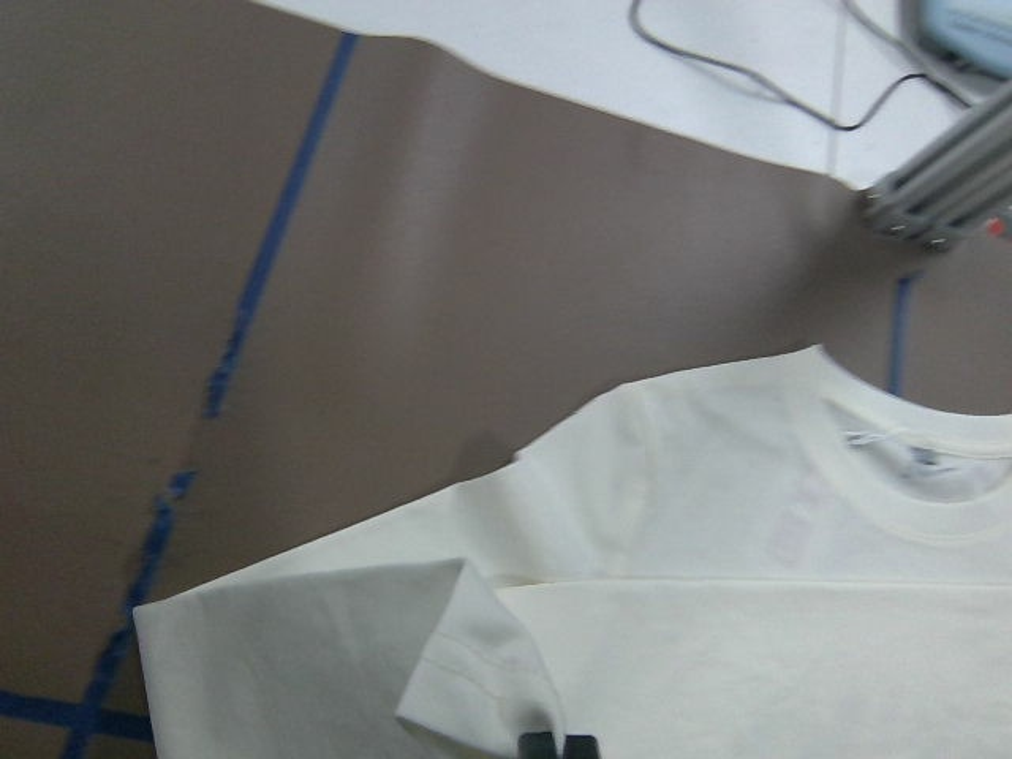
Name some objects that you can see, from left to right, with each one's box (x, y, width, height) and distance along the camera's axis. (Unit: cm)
blue tape: [0, 689, 153, 53], 32.1 cm
blue tape: [62, 471, 134, 288], 32.4 cm
blue tape: [887, 272, 36, 123], 48.9 cm

